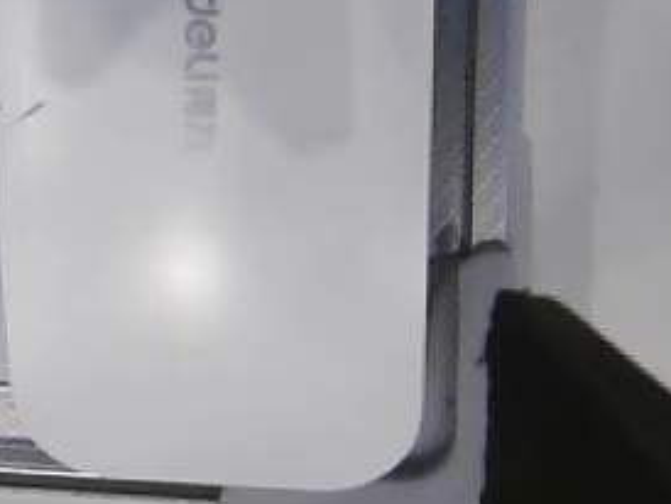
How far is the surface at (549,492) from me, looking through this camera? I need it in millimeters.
Maybe 109 mm.

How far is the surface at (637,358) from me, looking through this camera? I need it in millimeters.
Maybe 216 mm.

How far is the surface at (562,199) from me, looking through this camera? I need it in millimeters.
Maybe 208 mm.

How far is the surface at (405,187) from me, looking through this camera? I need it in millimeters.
Maybe 165 mm.

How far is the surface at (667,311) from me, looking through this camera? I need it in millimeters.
Maybe 213 mm.

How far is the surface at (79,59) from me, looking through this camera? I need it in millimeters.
Maybe 160 mm.

